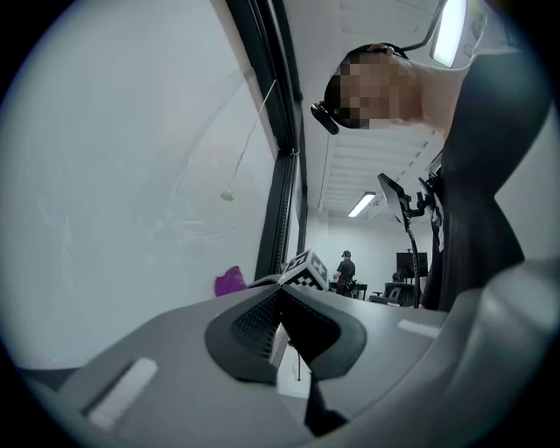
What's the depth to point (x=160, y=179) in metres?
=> approximately 0.16m
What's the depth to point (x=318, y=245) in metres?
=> approximately 3.64m
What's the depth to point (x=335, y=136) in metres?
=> approximately 1.50m
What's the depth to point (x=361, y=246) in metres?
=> approximately 3.52m
